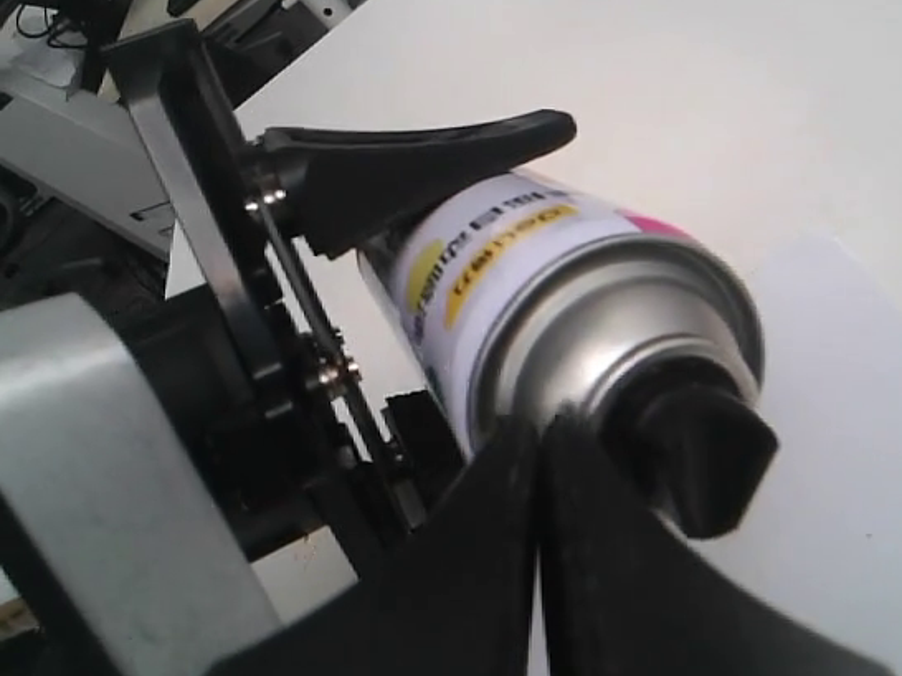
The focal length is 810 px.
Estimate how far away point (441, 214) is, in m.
0.188
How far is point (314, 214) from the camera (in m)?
0.184
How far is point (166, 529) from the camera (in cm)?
12.7
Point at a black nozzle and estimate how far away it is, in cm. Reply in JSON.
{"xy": [702, 443], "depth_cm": 12.0}
